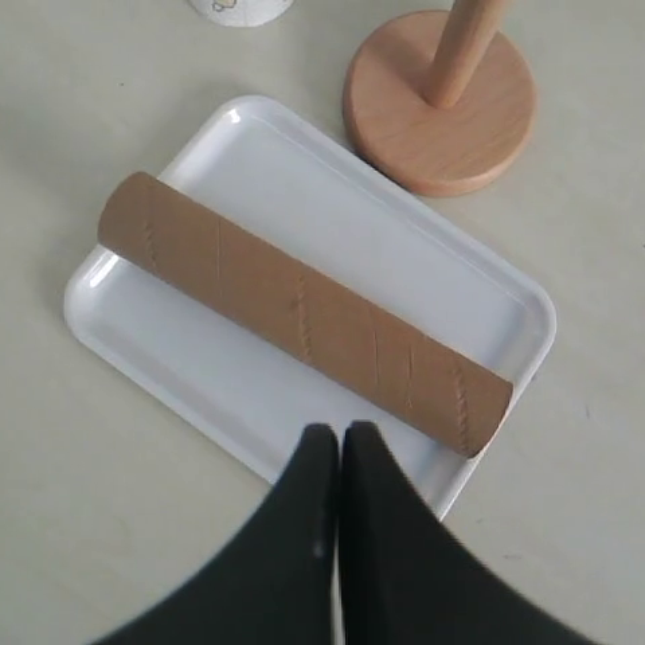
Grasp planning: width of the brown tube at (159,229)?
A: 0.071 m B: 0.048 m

B

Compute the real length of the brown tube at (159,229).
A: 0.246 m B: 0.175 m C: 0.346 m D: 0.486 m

A

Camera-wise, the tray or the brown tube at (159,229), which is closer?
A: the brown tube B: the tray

A

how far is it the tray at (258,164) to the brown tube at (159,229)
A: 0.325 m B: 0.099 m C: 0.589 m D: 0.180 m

B

